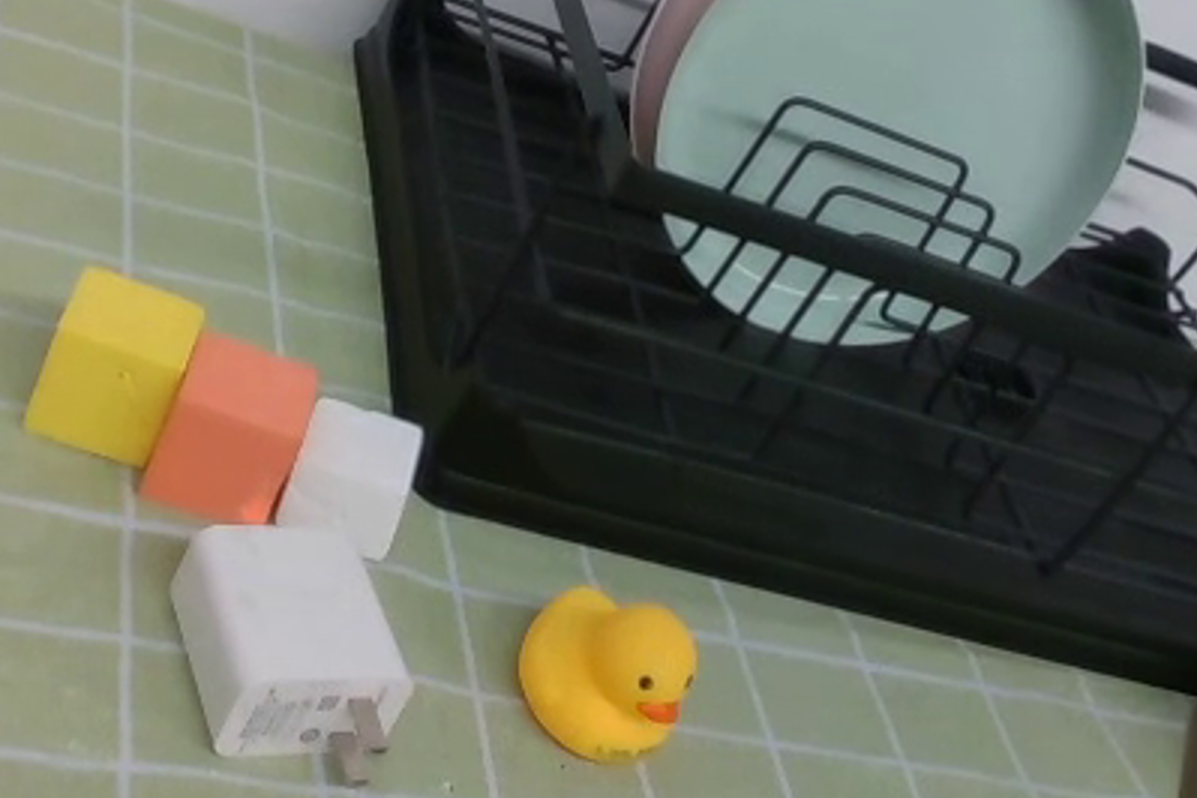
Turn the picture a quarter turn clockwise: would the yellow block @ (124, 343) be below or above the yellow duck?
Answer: Above
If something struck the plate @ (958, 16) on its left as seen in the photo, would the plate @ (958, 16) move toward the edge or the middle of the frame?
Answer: The edge
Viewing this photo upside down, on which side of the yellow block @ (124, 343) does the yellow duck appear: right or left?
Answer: Left
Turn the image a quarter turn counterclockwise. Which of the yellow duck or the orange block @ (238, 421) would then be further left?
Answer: The orange block
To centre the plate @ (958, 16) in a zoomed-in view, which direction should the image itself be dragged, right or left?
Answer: Left
